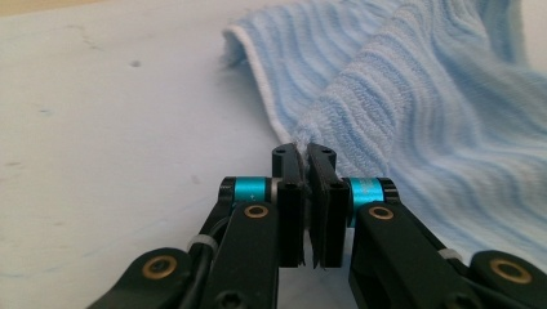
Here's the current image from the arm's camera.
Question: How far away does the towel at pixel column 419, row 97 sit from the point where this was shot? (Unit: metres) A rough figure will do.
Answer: 0.17

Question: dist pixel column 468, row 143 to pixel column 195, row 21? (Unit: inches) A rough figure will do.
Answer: 8

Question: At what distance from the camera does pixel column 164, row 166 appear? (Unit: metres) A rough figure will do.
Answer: 0.14

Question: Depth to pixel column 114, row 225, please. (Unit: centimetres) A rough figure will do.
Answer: 12

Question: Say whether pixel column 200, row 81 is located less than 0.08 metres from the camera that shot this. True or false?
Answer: False.

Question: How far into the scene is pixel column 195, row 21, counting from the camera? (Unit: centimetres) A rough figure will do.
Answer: 22

